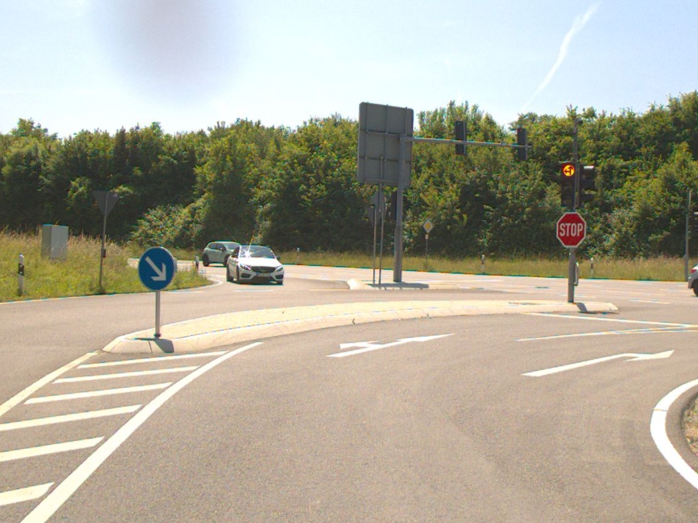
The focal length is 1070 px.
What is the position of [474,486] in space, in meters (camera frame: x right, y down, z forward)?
(0.77, 1.31, 6.53)

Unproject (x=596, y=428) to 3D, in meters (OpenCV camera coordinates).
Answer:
(2.01, 1.29, 8.68)

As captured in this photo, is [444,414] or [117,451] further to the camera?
[444,414]

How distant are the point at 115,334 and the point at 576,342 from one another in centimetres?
742

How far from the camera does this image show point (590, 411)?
31.6ft

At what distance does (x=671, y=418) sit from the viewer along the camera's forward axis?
9.33m

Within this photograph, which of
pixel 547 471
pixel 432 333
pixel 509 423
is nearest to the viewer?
pixel 547 471

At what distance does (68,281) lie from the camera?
106 feet

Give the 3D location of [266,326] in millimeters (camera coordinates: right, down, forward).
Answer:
(-1327, 1011, 17394)

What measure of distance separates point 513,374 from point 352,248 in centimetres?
6613

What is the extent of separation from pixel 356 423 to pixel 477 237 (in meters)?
65.9

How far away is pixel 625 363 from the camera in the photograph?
13.9 metres

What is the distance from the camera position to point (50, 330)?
58.6 ft

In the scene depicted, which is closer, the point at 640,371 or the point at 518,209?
the point at 640,371

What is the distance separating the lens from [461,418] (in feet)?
29.9

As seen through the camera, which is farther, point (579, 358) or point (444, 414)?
point (579, 358)

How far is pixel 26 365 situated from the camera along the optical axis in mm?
12706

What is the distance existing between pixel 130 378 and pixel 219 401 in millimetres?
2005

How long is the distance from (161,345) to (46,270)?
18.6 meters

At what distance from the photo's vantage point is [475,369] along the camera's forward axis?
12.7m

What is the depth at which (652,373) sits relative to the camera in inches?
505

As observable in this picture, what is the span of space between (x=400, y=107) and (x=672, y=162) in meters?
34.4

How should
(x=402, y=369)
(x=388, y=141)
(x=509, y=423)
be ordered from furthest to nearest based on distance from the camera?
(x=388, y=141) > (x=402, y=369) > (x=509, y=423)
